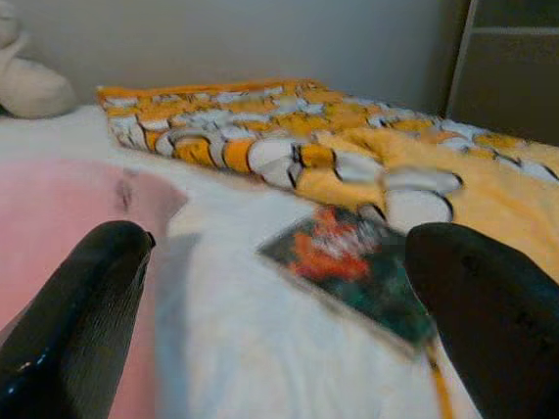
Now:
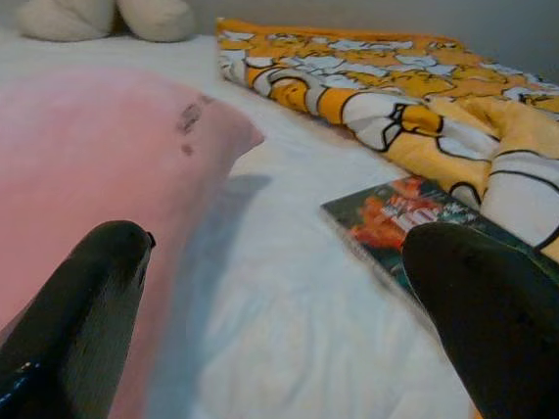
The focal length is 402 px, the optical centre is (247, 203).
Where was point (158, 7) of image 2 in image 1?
[33, 84]
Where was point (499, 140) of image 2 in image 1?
[381, 162]
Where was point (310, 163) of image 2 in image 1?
[232, 213]
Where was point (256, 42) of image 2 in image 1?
[143, 106]
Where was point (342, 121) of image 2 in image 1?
[249, 169]
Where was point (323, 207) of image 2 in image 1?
[259, 251]
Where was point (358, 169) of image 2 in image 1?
[276, 209]
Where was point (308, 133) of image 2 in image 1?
[221, 184]
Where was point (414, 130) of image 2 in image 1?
[314, 165]
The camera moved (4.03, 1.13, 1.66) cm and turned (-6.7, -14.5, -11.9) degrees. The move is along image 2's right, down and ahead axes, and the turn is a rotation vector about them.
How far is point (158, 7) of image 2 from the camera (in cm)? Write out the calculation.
Same point in image 1: (33, 84)
Lens distortion: small
Without the rotation = (33, 84) rotated by (6.7, 14.5, 11.9) degrees = (175, 14)
Disparity in x = 175 - 158 = 17 px
Pixels from centre = 175 - 247 = -72 px
Depth = (focal length * move right - pixels from centre * move ahead) / disparity = (402 * 4.03 - (-72) * 1.66) / 17 = (1620.06 - (-119.52)) / 17 = 1739.58 / 17 = 102.3 cm
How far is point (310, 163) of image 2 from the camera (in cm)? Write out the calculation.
Same point in image 1: (232, 213)
Lens distortion: small
Without the rotation = (232, 213) rotated by (6.7, 14.5, 11.9) degrees = (338, 173)
Disparity in x = 338 - 310 = 28 px
Pixels from centre = 338 - 247 = 91 px
Depth = (focal length * move right - pixels from centre * move ahead) / disparity = (402 * 4.03 - 91 * 1.66) / 28 = (1620.06 - 151.06) / 28 = 1469 / 28 = 52.5 cm
